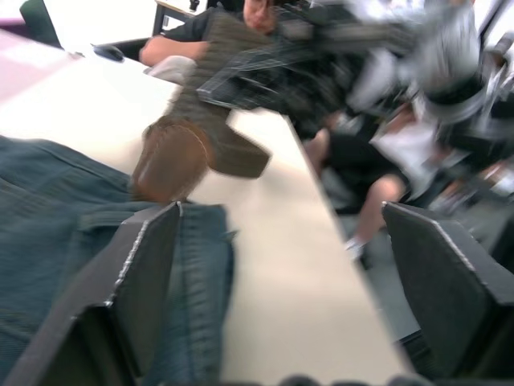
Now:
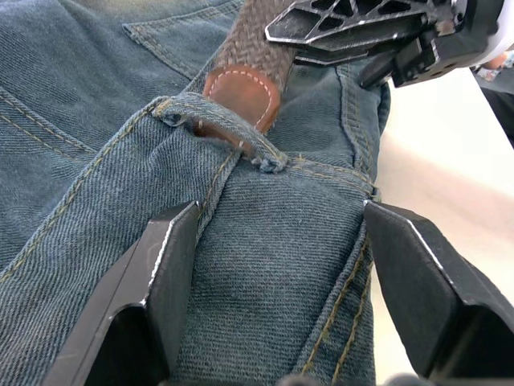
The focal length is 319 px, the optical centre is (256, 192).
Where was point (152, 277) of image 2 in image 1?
on the gripper
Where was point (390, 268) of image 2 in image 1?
on the gripper
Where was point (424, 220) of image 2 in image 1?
on the gripper
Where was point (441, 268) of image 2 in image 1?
on the gripper
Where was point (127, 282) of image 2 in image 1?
on the gripper
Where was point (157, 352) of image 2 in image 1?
on the gripper
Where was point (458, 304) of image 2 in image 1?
on the gripper
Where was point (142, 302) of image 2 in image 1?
on the gripper
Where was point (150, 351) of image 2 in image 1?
on the gripper
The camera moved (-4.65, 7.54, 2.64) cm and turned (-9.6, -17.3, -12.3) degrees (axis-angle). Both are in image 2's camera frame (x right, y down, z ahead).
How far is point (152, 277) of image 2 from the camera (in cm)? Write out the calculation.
Match in image 1: it moves with the camera, so can't triangulate
Estimated depth ≈ 6.1 cm
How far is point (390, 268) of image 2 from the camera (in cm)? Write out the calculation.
Match in image 1: it moves with the camera, so can't triangulate
Estimated depth ≈ 7.8 cm
